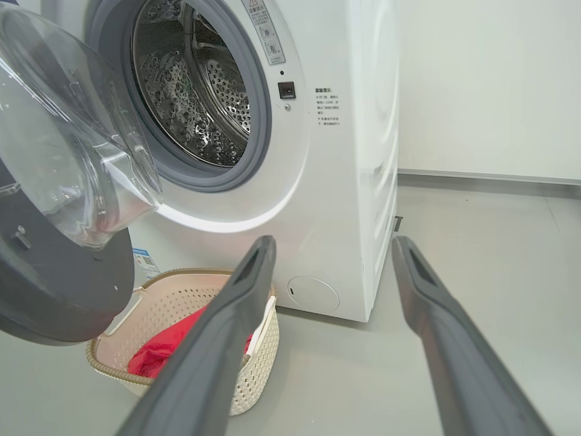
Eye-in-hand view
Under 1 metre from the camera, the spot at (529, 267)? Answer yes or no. Yes.
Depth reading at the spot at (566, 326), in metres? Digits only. 0.491
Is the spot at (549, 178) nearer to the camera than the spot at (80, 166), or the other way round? spot at (80, 166)
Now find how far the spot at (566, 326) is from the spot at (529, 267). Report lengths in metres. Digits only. 0.170
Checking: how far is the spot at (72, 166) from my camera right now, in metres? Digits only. 0.305
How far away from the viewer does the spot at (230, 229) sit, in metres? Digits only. 0.551
